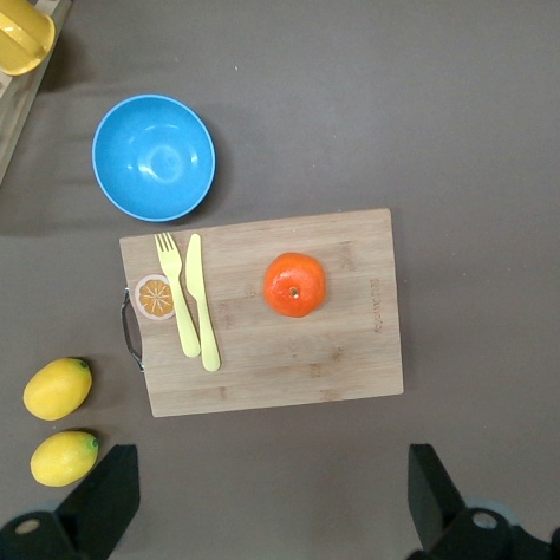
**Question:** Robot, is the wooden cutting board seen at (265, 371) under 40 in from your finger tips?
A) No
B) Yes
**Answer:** B)

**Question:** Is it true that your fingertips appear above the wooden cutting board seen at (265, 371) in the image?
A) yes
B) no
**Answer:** B)

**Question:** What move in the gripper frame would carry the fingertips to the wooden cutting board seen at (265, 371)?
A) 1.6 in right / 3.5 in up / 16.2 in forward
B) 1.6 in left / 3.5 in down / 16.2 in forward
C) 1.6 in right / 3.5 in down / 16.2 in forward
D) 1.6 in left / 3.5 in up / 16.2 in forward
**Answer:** B)

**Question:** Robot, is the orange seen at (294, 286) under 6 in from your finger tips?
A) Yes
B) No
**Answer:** B)

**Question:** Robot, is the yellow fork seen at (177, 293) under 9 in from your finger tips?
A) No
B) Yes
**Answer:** A)

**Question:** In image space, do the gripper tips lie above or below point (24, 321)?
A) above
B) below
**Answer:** B)

